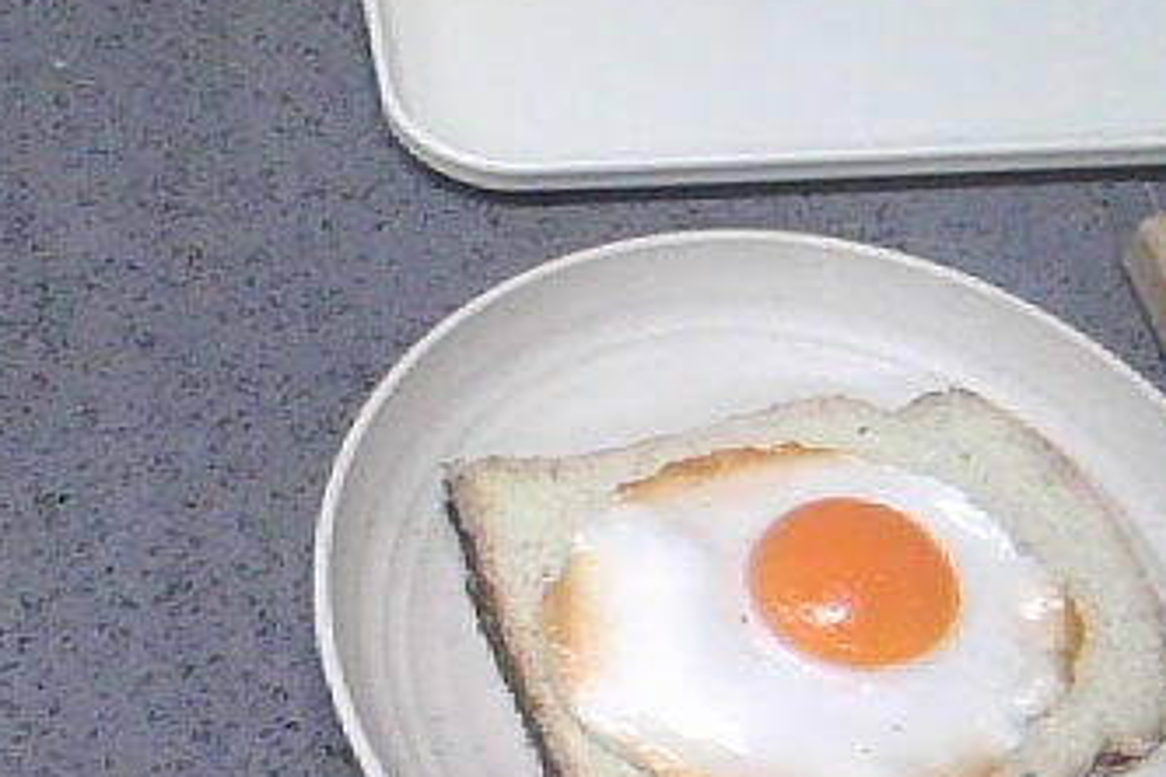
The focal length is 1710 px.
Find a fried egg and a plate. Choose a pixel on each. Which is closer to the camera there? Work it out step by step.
Fried egg: pixel (803, 631), depth ≈ 33.2 cm
Plate: pixel (621, 341), depth ≈ 39.6 cm
Depths: 33.2 < 39.6
Closer: fried egg
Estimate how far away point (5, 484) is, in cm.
36.8
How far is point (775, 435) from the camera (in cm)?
36.9
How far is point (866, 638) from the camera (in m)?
0.33
